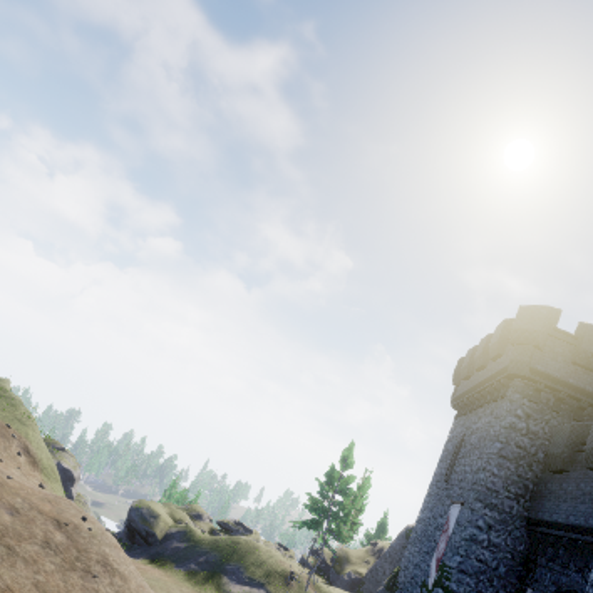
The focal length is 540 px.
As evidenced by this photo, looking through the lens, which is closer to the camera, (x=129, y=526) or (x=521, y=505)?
(x=521, y=505)

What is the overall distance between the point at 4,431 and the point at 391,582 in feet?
69.3

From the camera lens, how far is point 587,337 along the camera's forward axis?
21.7 m

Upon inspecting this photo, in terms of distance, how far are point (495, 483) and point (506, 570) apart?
3.46m

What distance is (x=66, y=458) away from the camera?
50.2 metres

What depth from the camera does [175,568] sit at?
101 feet

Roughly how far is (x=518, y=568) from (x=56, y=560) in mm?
16923

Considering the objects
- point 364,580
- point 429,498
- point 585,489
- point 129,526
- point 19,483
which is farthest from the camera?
point 364,580

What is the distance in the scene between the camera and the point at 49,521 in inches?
718

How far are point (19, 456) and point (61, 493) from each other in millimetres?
2917

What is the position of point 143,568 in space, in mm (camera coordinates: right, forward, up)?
(-8698, 29344, -15656)

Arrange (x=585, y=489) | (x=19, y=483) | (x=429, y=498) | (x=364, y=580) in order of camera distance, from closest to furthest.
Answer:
(x=585, y=489)
(x=19, y=483)
(x=429, y=498)
(x=364, y=580)

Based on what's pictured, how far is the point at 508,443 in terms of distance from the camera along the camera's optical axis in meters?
21.2

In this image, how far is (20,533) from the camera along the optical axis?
16787 mm

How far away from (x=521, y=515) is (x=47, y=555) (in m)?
17.4

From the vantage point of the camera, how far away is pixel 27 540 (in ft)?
54.6

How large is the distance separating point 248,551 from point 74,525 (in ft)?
53.3

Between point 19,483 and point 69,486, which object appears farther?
point 69,486

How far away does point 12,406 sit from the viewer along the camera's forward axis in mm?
28770

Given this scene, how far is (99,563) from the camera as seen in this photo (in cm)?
1767

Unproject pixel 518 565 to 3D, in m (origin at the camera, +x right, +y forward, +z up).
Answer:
(8.94, 19.47, -10.86)

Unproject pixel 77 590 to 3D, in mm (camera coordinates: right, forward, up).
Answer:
(-6678, 15856, -9094)
